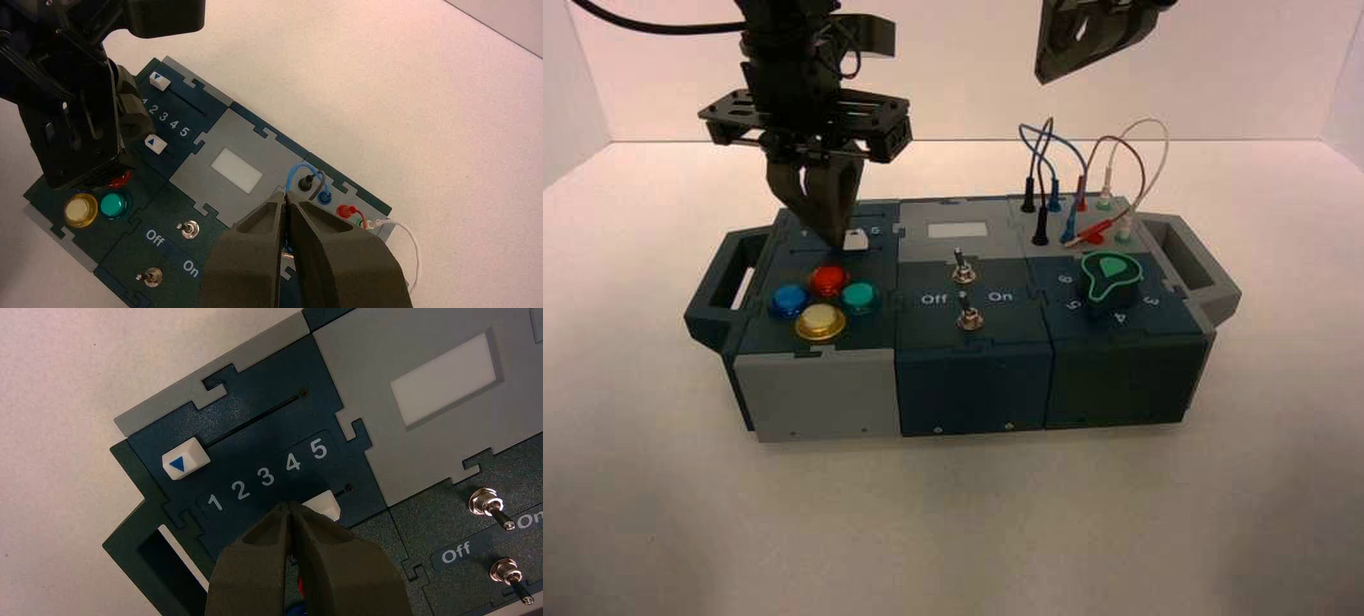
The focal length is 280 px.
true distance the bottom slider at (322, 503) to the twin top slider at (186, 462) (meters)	0.070
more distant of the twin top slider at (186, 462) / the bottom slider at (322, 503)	bottom slider
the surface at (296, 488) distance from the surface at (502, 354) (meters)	0.117
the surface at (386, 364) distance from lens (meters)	0.129
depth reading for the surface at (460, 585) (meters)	0.172
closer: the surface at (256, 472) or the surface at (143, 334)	surface at (256, 472)
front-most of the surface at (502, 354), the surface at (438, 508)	surface at (502, 354)
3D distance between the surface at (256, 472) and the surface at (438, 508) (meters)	0.103
